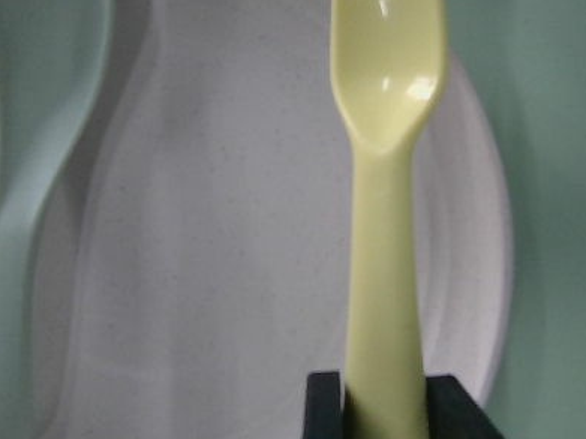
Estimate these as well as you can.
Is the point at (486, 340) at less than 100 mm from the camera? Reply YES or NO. NO
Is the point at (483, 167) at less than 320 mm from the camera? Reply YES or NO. YES
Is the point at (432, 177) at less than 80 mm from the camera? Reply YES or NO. NO
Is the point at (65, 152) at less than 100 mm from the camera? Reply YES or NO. NO
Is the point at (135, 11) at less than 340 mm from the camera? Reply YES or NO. YES
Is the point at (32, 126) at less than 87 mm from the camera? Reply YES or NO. NO
